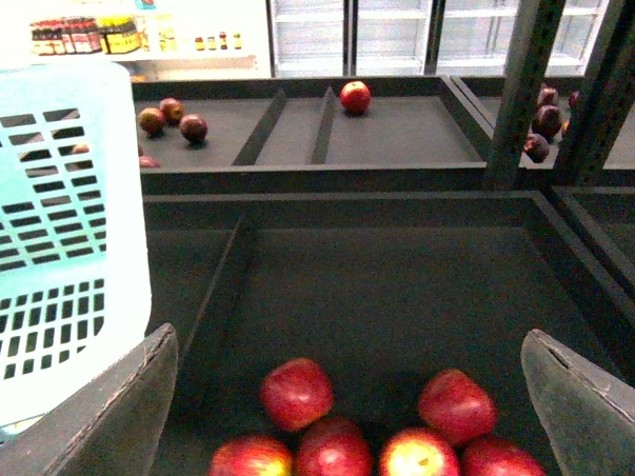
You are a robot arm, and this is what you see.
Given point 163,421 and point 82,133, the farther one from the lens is point 82,133.
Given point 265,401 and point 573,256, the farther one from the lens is point 573,256.
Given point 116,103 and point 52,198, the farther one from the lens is point 52,198.
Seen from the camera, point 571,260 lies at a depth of 67.6 cm.
